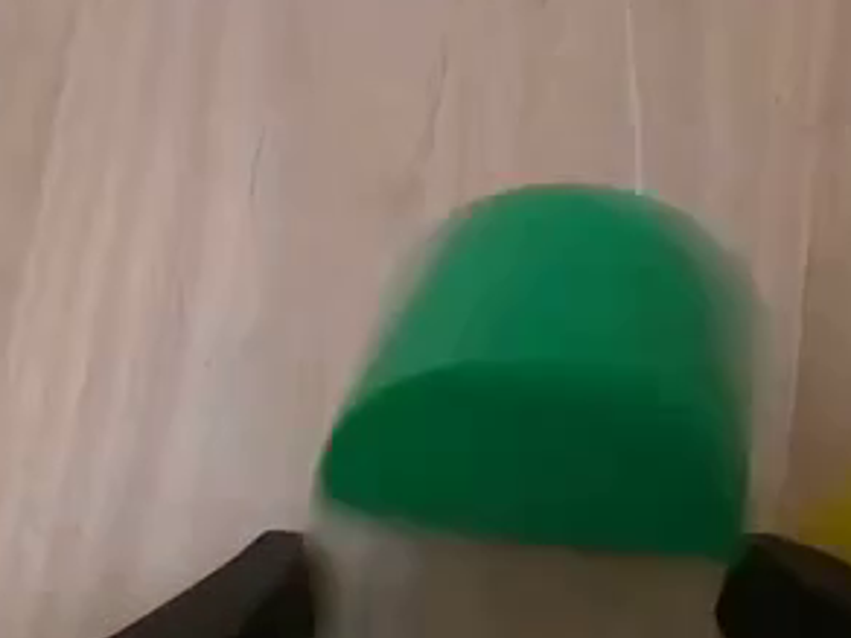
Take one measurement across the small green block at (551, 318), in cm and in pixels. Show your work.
Real span ≈ 4.0 cm
Edge pixels: (528, 544), (565, 184)
Span in the image = √((565 − 528)² + (544 − 184)²) = 362 px
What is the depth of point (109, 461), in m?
0.105
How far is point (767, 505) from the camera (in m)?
0.104
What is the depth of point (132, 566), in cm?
10.4
